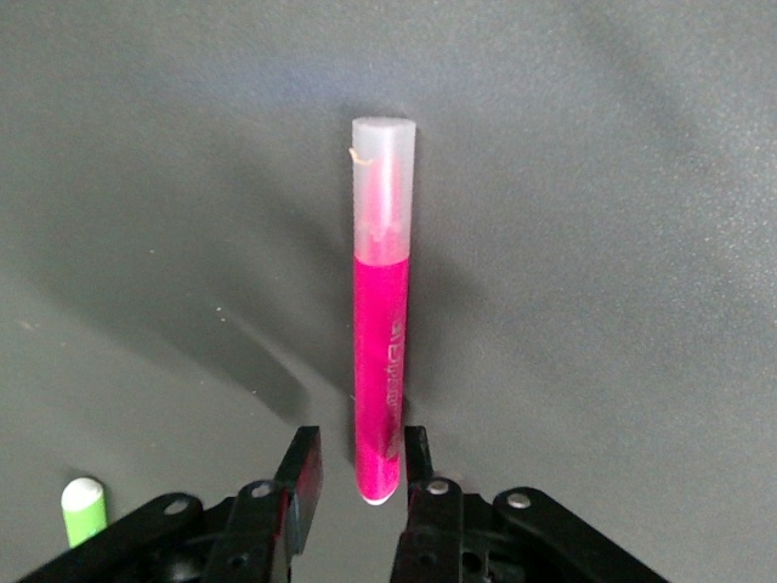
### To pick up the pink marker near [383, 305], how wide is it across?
A gripper closing on the pink marker near [383, 305] needs an opening of about 1.6 cm.

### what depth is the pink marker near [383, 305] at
Relative to the camera, the pink marker near [383, 305] sits at a depth of 13.4 cm.

